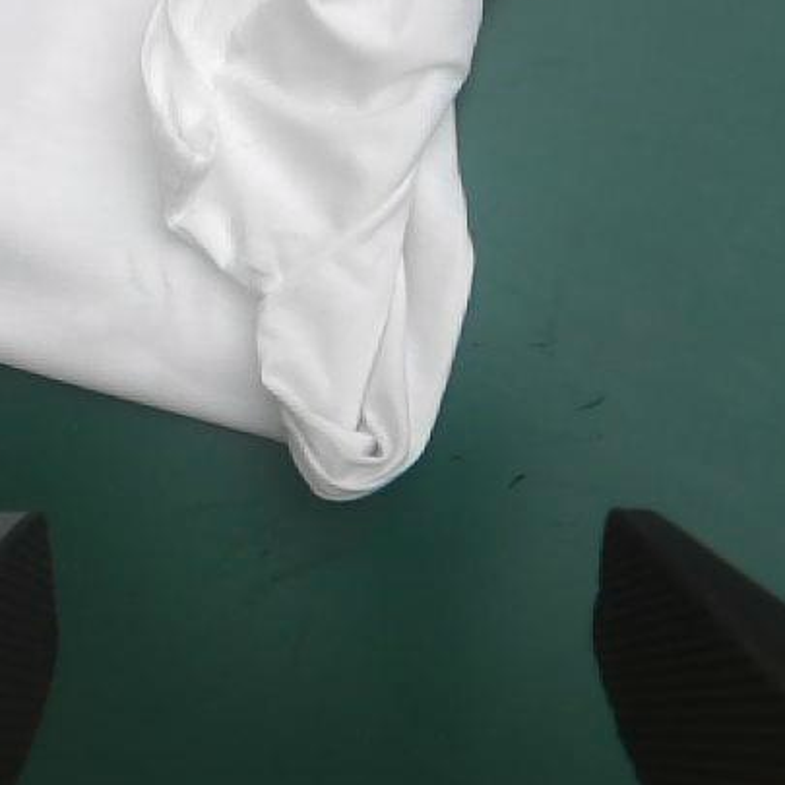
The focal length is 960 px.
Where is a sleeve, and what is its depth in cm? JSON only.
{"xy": [307, 51], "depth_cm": 27.3}
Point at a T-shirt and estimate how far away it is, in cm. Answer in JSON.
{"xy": [119, 150], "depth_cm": 29.3}
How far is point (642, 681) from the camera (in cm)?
10.8
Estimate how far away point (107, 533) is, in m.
0.294
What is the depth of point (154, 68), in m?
0.283
